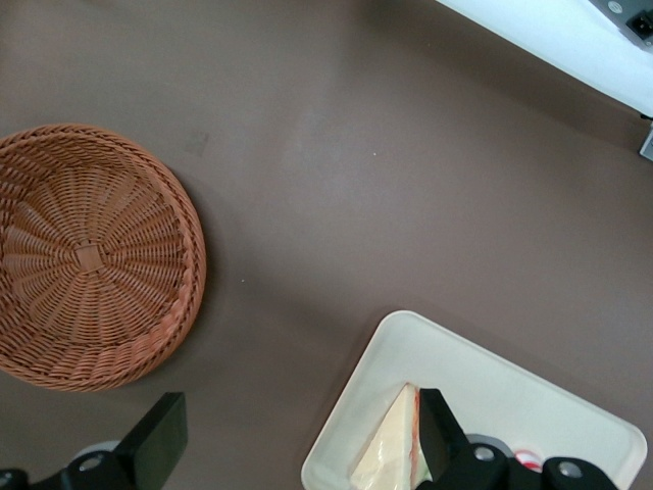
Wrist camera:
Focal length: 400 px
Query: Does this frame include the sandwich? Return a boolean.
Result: true
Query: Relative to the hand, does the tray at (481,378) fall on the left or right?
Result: right
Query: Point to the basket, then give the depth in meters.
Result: (87,254), 0.472m
